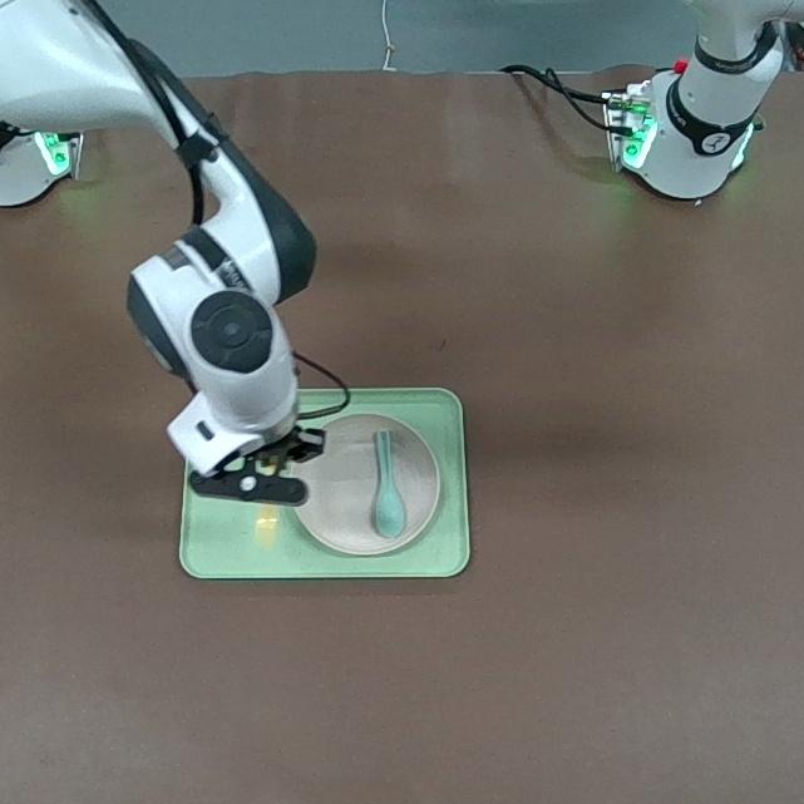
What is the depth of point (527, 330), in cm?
121.2
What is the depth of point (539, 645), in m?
1.05
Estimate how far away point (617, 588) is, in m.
1.07
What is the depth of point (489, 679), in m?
1.04
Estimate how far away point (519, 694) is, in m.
1.03
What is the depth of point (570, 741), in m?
1.01
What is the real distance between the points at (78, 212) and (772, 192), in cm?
108.7
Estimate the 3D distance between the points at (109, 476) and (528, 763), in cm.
66.2
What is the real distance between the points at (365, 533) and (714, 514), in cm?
46.6
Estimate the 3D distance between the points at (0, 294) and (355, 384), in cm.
55.7
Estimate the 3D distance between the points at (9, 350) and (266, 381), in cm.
68.9
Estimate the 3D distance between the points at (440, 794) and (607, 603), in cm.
32.0
